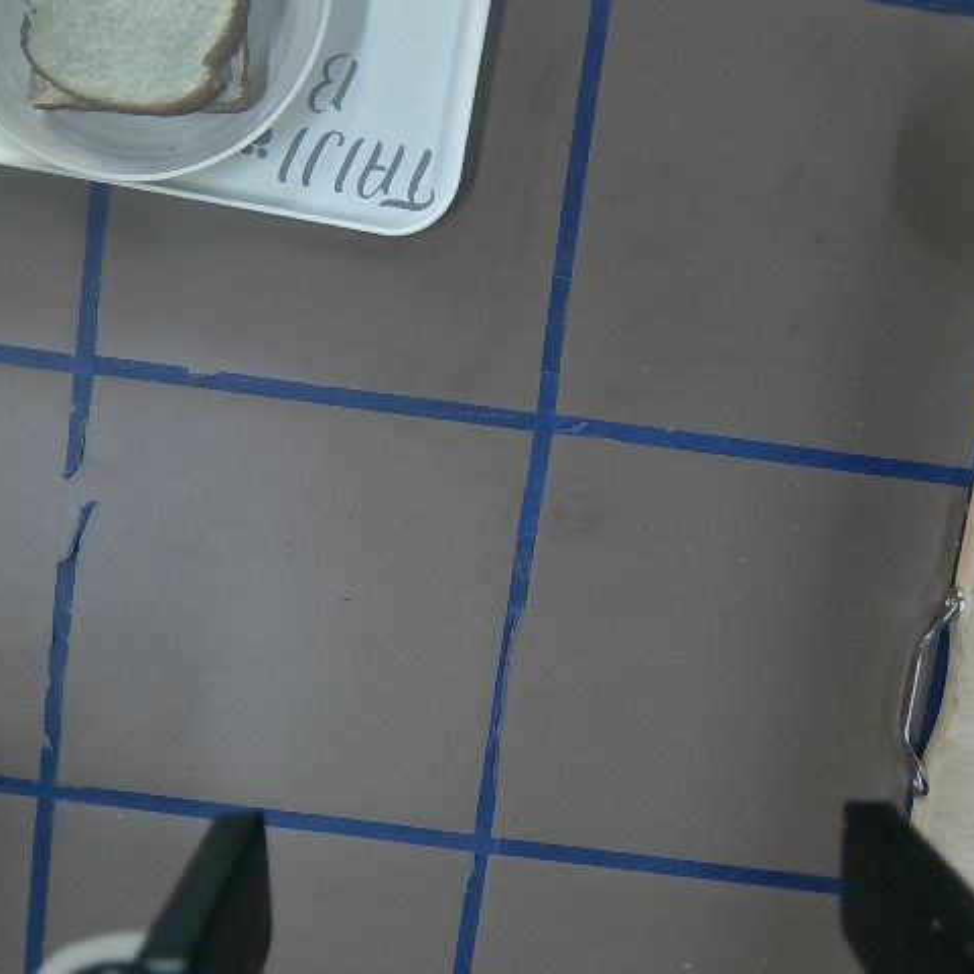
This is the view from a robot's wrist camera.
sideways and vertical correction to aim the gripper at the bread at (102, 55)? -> left 7.4 inches, up 8.9 inches
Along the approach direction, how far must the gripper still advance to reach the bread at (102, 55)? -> about 12.1 inches
